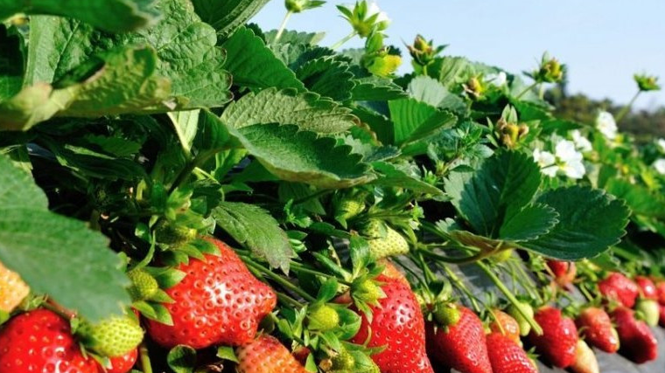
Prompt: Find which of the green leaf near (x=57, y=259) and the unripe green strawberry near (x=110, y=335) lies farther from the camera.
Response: the unripe green strawberry

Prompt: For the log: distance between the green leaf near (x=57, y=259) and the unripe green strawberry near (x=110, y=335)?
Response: around 0.077 m

